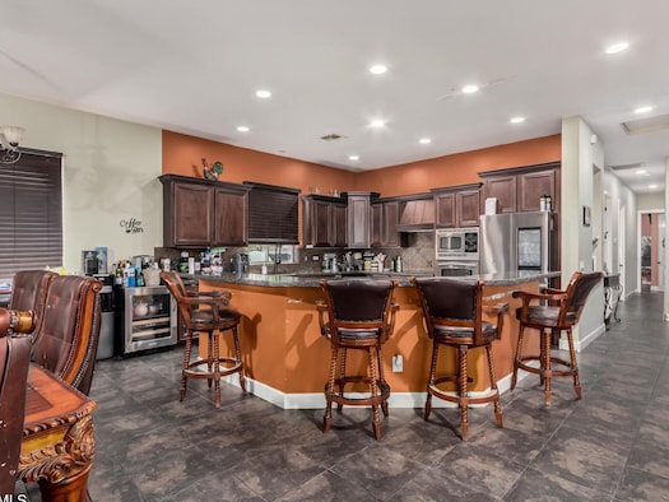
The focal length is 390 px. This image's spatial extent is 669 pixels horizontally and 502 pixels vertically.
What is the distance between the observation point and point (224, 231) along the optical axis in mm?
5645

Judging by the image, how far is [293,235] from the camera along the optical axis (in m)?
6.81

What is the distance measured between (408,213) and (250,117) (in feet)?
10.8

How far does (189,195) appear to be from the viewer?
5.28 meters

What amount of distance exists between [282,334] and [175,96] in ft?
9.36

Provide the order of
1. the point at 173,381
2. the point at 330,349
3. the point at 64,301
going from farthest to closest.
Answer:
the point at 173,381 → the point at 330,349 → the point at 64,301

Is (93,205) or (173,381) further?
(93,205)

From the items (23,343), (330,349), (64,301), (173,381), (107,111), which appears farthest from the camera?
(107,111)

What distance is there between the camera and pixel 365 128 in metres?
5.27

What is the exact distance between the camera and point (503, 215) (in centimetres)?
527

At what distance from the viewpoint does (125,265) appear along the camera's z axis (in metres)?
4.86

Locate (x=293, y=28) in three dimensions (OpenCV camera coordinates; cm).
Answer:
(-30, -166, 292)

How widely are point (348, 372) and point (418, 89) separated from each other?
2892 mm

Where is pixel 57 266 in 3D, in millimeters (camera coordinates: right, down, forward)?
(-3126, 182, 4487)

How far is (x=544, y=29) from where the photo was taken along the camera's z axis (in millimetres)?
2872

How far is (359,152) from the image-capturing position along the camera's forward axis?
259 inches

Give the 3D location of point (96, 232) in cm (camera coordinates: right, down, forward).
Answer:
(-288, -22, 479)

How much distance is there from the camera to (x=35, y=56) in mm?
3357

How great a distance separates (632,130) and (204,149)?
6.07 m

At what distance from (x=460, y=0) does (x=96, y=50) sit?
2874 mm

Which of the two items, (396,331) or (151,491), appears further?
(396,331)

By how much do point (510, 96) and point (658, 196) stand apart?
9.10 metres
